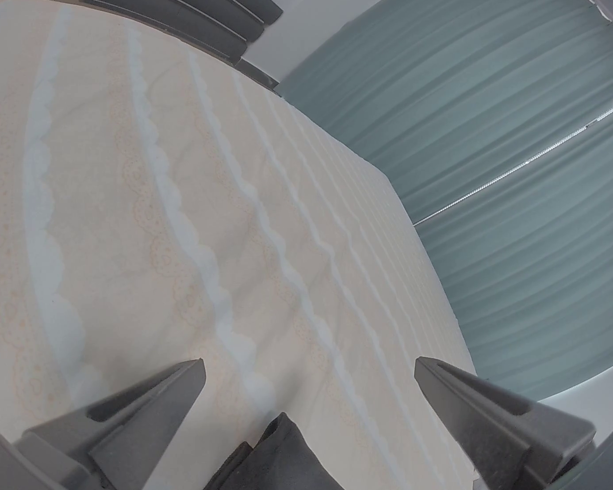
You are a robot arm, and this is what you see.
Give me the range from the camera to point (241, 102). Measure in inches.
10.7
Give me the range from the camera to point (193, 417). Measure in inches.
3.3
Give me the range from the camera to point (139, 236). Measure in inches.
4.2
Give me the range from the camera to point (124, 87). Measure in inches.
5.1
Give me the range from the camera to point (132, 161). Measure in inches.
4.7
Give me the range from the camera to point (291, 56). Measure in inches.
68.4
